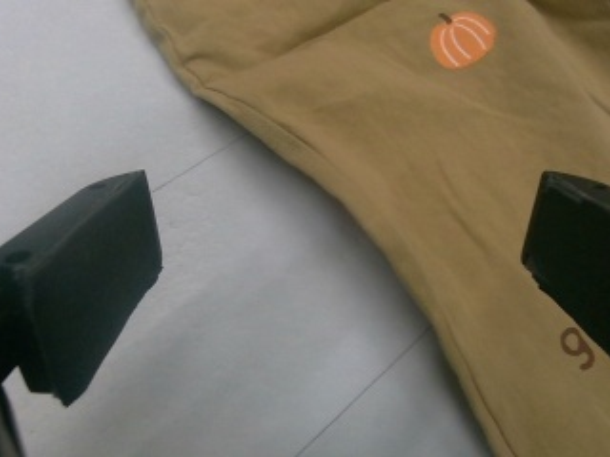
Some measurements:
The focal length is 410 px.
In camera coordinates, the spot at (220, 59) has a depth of 157 millimetres.
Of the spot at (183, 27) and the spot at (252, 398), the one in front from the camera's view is the spot at (252, 398).
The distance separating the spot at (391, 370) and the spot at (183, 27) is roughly 146 millimetres.
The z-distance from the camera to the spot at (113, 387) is 113 millimetres.
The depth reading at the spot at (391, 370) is 121 millimetres.
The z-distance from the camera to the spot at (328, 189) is 132 millimetres.
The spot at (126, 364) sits 116 millimetres from the camera.
